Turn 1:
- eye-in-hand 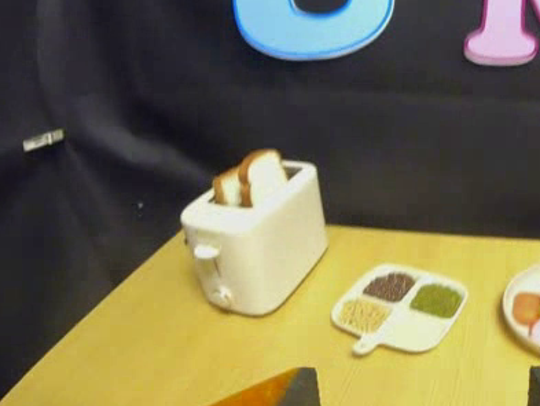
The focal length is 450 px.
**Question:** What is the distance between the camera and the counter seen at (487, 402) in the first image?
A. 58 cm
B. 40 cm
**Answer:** B.

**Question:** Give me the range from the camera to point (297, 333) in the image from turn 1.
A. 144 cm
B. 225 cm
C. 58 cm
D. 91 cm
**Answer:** C.

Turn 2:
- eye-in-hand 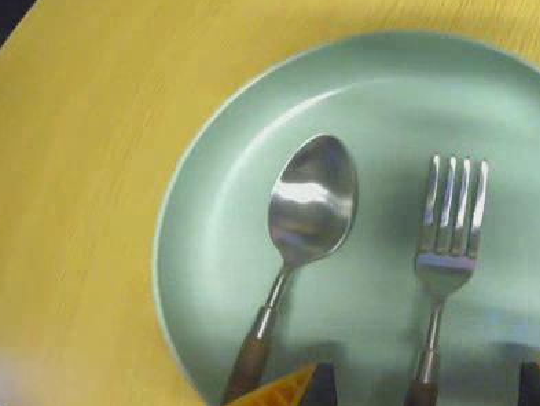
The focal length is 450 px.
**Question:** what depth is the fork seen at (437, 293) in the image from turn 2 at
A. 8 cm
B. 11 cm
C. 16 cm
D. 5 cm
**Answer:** C.

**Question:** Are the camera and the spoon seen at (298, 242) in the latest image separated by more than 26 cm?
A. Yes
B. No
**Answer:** B.

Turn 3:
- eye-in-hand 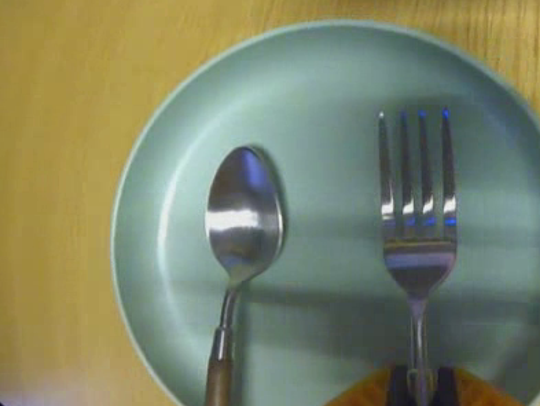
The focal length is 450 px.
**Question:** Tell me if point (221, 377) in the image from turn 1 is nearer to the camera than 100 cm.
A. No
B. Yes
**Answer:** B.

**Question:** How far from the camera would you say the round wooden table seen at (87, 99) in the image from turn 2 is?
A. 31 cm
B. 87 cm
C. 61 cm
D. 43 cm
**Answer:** A.

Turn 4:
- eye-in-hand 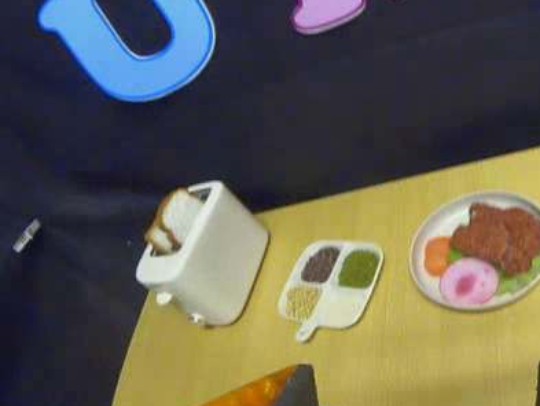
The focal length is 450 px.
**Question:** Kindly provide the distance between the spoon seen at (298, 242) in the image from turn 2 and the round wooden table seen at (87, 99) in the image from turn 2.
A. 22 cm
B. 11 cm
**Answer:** A.

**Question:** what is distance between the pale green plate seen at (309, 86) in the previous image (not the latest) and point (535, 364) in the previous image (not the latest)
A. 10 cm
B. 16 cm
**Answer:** B.

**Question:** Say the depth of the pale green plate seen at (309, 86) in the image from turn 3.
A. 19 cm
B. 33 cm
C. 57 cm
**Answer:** A.

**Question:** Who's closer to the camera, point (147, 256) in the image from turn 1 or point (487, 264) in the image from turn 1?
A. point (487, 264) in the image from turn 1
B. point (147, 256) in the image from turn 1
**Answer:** A.

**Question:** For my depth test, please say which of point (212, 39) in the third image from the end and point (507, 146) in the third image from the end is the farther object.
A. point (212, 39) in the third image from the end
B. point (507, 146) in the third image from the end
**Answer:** A.

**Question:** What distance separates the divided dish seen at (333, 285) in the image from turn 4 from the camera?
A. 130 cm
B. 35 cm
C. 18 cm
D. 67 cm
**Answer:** D.

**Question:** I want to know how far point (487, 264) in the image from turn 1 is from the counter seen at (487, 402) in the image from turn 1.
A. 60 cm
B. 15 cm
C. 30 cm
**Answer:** C.

